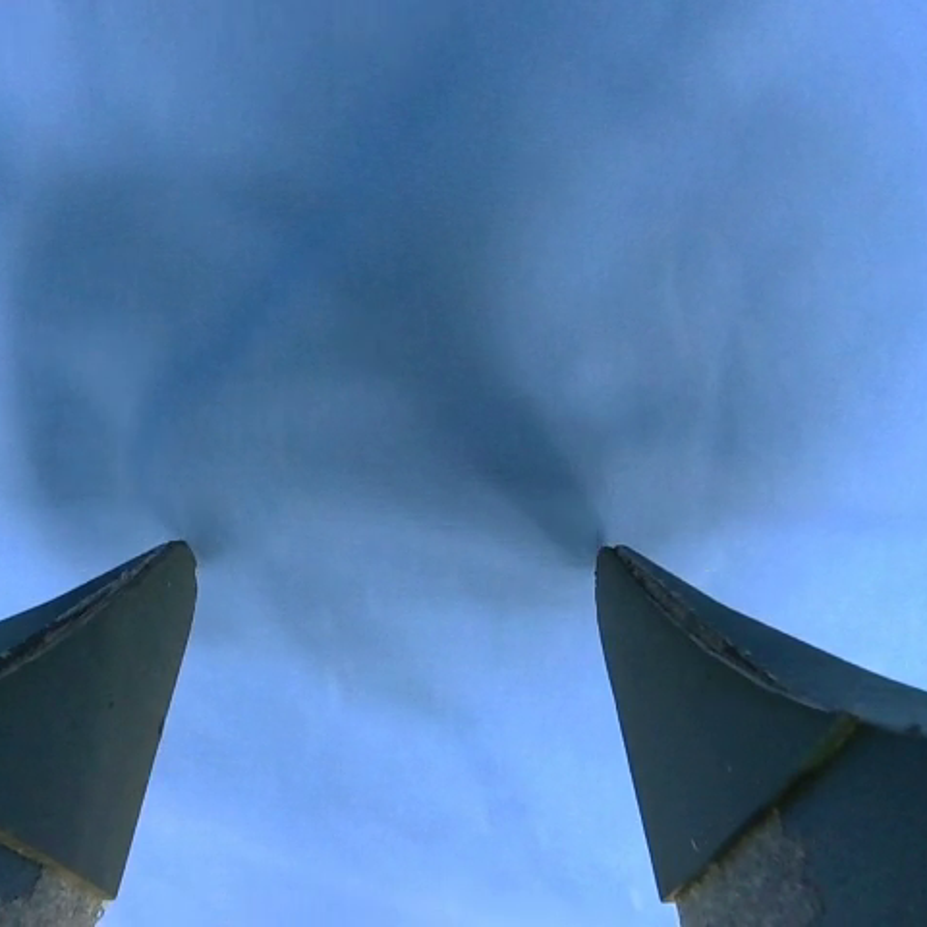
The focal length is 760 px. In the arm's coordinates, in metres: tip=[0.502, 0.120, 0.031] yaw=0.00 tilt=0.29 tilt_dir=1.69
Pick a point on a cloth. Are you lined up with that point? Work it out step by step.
Cloth: at (391, 290)
Going straight down, the gripper lands at: (396, 525)
Error right in the picture: about 0.000 m
Error up in the picture: about 0.051 m
Picture right, in the arm's axes = (cos(yaw), sin(yaw)) = (cos(0.00), sin(0.00)) = (1.000, 0.000)
Picture up, in the arm's axes = (-sin(yaw), cos(yaw)) = (0.000, 1.000)
Move = error right * picture right + error up * picture up = 0.000 * (1.000, 0.000) + 0.051 * (0.000, 1.000) = (0.000, 0.051) m
Goal = tip + move = (0.502, 0.120) + (0.000, 0.051) = (0.502, 0.171) m
Distance to move = sqrt(0.000^2 + 0.051^2) = 0.051 m
Lined up (within 0.02 m)? 0.051 >= 0.02, so no
